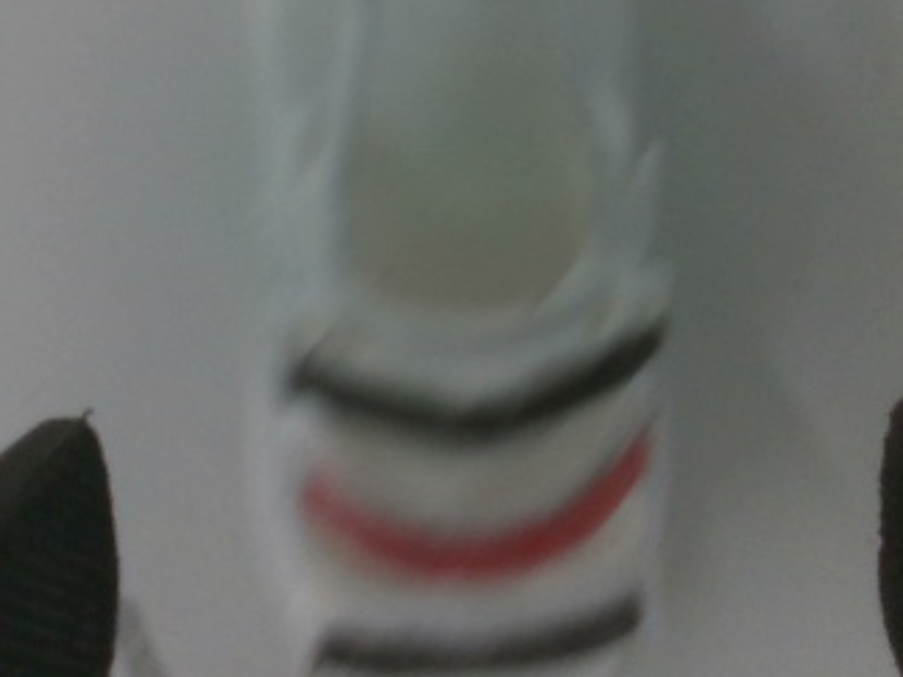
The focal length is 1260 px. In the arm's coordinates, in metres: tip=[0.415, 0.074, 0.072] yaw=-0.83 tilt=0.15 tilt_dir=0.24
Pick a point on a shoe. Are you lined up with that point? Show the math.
Shoe: at (461, 424)
Going straight down, the gripper lands at: (468, 300)
Gap right in the picture ≈ -0.002 m
Gap up in the picture ≈ -0.014 m
Picture right, in the arm's axes = (cos(yaw), sin(yaw)) = (cos(-0.83), sin(-0.83)) = (0.675, -0.738)
Picture up, in the arm's axes = (-sin(yaw), cos(yaw)) = (0.738, 0.675)
Move = gap right * picture right + gap up * picture up = -0.002 * (0.675, -0.738) + (-0.014) * (0.738, 0.675) = (-0.012, -0.008) m
Target = tip + move = (0.415, 0.074) + (-0.012, -0.008) = (0.403, 0.066) m
Distance to move = sqrt((-0.012)^2 + (-0.008)^2) = 0.014 m
Lined up (within 0.02 m)? 0.014 < 0.02, so yes
